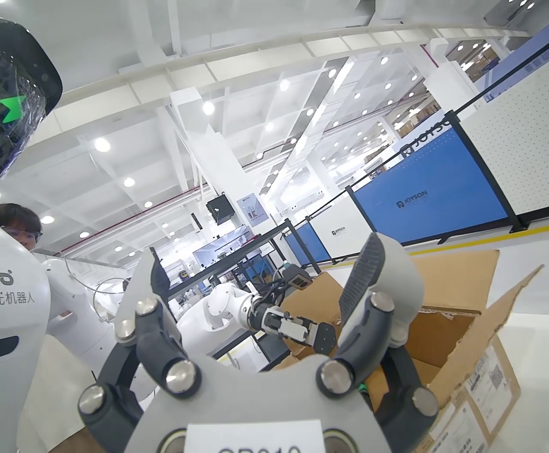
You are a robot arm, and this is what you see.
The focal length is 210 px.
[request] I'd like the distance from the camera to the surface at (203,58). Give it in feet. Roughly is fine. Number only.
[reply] 13
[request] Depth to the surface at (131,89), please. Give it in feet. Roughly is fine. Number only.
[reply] 12
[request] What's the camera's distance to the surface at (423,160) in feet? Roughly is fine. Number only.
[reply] 7
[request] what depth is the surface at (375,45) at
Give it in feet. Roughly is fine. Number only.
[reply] 15
